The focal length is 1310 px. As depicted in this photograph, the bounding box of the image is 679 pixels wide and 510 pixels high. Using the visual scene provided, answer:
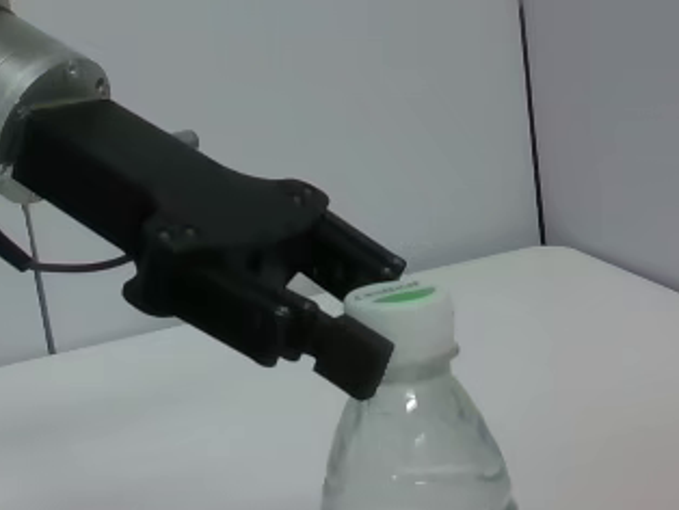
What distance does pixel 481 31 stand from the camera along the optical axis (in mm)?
1005

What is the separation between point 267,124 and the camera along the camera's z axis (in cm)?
96.2

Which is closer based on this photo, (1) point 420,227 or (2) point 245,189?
(2) point 245,189

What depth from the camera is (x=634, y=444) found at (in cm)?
71.1

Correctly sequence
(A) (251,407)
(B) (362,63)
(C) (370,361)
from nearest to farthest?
(C) (370,361), (A) (251,407), (B) (362,63)

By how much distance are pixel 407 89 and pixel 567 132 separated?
0.123 metres

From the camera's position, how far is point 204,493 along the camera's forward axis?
703mm

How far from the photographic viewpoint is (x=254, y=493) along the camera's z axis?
2.287 feet

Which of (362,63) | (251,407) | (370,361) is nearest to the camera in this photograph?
(370,361)

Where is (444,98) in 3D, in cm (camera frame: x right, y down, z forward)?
(8.0, -12.0, 100.9)

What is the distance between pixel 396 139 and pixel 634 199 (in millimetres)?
179

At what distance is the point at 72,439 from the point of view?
789 millimetres

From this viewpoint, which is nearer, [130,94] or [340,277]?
[340,277]

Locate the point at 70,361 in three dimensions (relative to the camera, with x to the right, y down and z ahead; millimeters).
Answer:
(-190, 76, 920)

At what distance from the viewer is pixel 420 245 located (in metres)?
1.034

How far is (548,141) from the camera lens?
1.028 m

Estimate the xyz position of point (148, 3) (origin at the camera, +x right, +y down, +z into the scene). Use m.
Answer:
(-0.134, -0.177, 0.906)

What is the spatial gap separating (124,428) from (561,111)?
0.420m

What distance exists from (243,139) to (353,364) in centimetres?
56.8

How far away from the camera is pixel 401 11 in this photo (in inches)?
38.48

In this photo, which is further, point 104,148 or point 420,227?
point 420,227

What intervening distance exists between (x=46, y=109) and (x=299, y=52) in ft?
1.685

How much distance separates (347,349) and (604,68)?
1.911 ft
